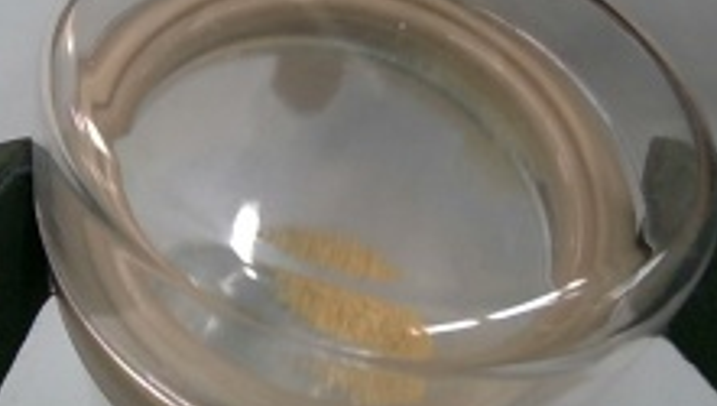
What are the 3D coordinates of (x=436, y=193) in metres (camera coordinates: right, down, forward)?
(0.010, -0.001, 0.101)

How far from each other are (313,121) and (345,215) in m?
0.02

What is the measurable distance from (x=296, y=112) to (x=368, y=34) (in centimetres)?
2.0

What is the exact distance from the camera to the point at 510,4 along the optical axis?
11.7 cm

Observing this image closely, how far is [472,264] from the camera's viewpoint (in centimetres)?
9.6

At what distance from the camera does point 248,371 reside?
0.08m

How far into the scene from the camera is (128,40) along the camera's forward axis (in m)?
0.10

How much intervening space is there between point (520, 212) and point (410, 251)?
17 mm

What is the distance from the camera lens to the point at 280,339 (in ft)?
0.25

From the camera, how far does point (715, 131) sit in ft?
0.82

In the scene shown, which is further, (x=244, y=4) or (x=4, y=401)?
(x=4, y=401)

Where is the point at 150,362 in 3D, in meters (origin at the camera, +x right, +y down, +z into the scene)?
(-0.023, 0.018, 0.078)

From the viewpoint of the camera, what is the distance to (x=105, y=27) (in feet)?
0.31

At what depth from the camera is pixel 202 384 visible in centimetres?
7.7

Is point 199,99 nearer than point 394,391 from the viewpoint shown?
No

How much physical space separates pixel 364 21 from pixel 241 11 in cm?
2.0

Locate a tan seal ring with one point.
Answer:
(361, 102)
